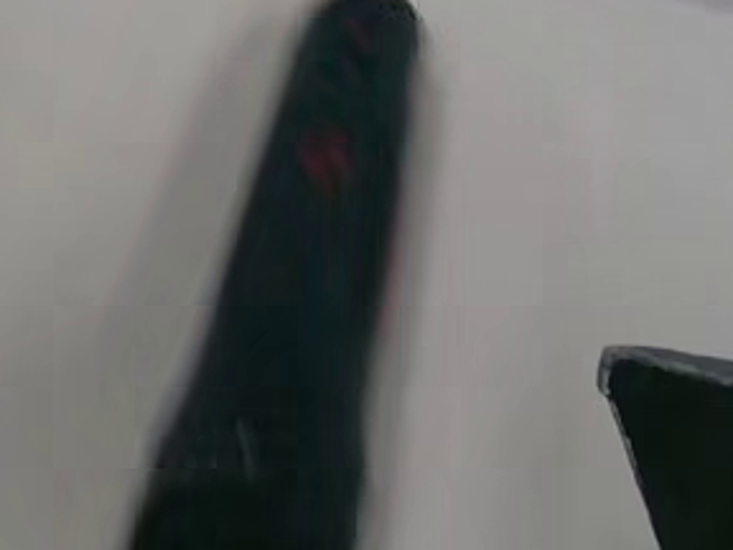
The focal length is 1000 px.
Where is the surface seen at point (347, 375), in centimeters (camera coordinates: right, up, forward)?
(-0.3, -1.6, 16.1)

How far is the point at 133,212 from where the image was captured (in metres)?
0.209

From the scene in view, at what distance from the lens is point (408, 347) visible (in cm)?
19.2

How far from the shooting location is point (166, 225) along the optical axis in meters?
0.208

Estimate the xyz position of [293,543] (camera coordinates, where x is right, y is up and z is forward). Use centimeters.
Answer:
(-1.0, -3.8, 14.0)

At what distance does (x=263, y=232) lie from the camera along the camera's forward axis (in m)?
0.177

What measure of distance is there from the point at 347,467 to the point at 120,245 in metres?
0.078

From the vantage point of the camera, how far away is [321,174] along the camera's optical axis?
185mm

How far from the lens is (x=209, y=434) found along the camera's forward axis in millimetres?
150

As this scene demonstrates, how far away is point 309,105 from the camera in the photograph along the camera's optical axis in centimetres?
19.8

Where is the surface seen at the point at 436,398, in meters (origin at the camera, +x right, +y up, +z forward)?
(0.012, -0.022, 0.184)

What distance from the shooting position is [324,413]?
0.506 ft

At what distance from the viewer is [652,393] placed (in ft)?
0.325
